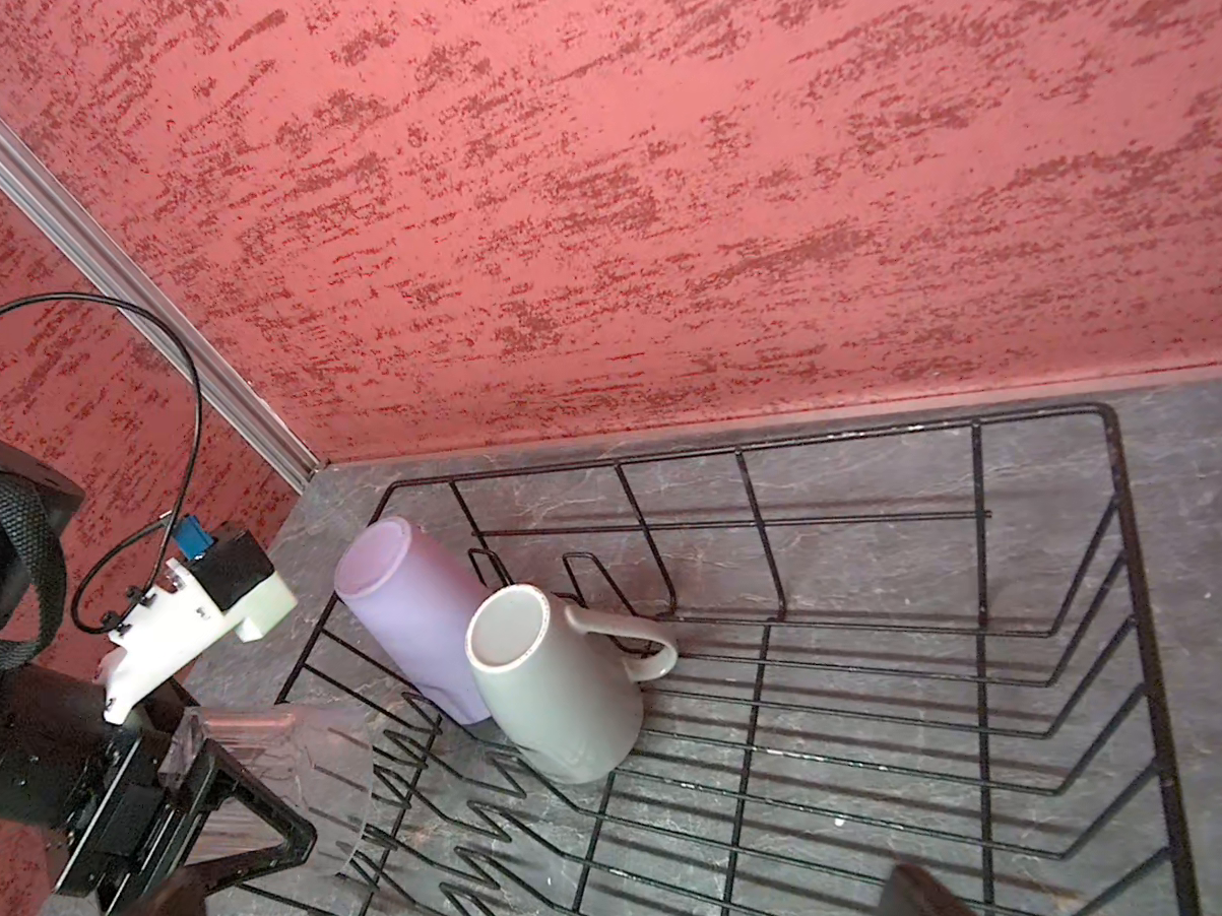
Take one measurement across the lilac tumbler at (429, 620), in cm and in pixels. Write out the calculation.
Real size: about 7.1 cm
Edge pixels: (390, 656), (476, 578)
Size in the image = sqrt((476 - 390)^2 + (656 - 578)^2) = 116 px
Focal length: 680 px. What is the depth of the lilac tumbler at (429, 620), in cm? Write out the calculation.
Depth = focal length * real size / size in the image = 680 * 7.1 / 116 = 41.6 cm
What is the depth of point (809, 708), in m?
0.397
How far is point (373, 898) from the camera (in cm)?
46.3
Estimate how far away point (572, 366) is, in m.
0.619
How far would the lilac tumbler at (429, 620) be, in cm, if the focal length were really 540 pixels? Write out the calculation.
Depth = focal length * real size / size in the image = 540 * 7.1 / 116 = 33.1 cm
